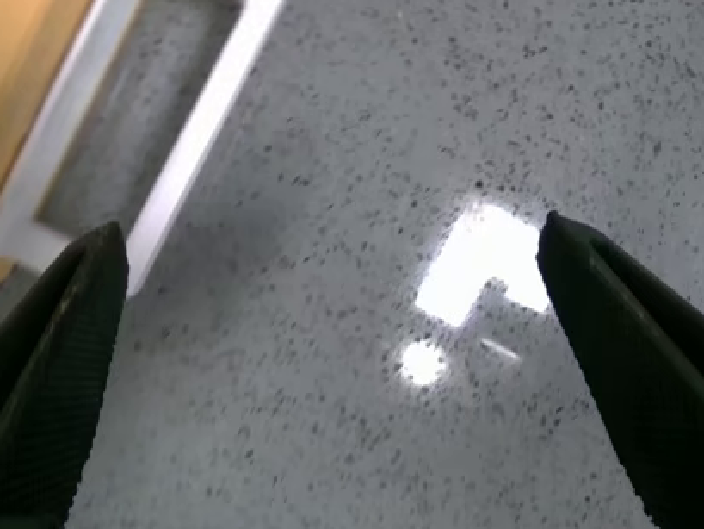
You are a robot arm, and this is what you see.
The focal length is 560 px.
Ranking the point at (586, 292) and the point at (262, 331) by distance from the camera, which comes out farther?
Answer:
the point at (262, 331)
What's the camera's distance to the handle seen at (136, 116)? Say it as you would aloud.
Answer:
twenty-four centimetres
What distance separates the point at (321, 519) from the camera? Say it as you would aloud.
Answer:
twenty-seven centimetres
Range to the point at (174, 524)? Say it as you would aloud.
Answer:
twenty-five centimetres
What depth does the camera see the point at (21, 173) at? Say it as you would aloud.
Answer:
nineteen centimetres
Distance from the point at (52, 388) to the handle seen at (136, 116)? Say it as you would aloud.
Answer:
nineteen centimetres
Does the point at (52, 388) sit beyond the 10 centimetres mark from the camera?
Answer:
no
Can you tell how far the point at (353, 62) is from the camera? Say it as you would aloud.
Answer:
twenty-five centimetres
